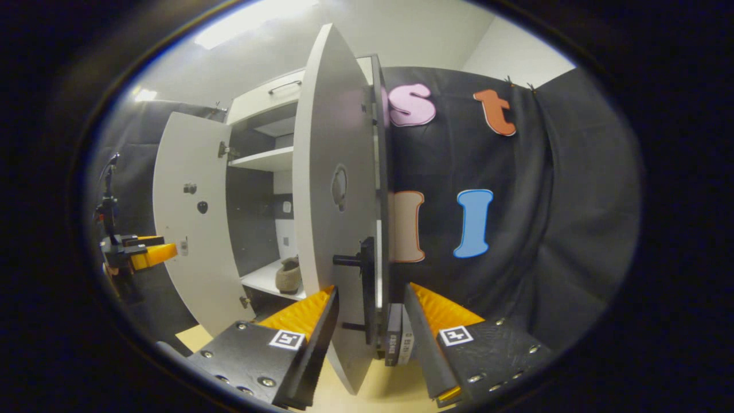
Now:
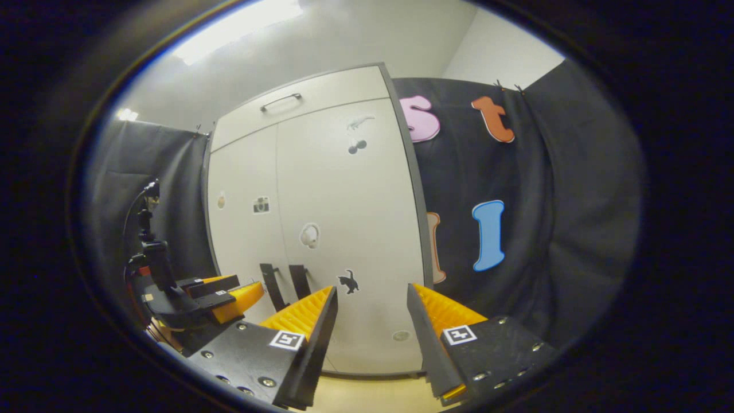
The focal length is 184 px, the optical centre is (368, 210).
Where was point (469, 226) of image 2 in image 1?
[453, 210]
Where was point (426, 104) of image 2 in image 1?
[426, 92]
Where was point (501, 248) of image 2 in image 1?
[485, 238]
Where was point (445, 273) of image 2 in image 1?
[424, 254]
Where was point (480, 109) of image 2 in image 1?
[481, 101]
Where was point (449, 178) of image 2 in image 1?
[438, 162]
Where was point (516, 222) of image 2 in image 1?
[505, 215]
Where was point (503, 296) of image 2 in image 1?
[484, 289]
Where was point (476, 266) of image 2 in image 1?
[456, 252]
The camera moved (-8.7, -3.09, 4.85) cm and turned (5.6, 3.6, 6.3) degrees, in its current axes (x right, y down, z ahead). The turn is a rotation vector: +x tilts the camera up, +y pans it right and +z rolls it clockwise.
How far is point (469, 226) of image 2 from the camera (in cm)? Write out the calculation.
In image 1: (453, 210)
Lens distortion: too large to triangulate
Depth ≈ 57.6 cm
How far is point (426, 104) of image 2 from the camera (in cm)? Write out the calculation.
In image 1: (426, 92)
Lens distortion: too large to triangulate
Depth ≈ 58.6 cm
